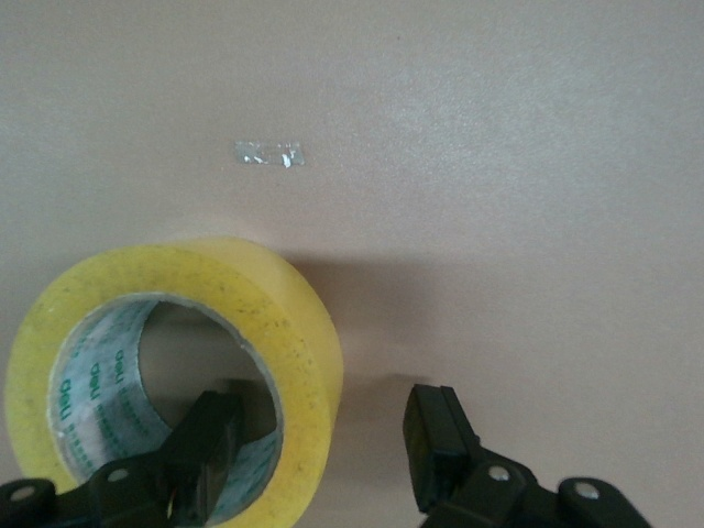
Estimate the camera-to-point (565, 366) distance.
roughly 174 mm
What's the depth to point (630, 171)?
roughly 163 mm
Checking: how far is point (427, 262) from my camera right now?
roughly 172 mm
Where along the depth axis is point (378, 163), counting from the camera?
roughly 168 mm
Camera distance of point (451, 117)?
roughly 164 mm
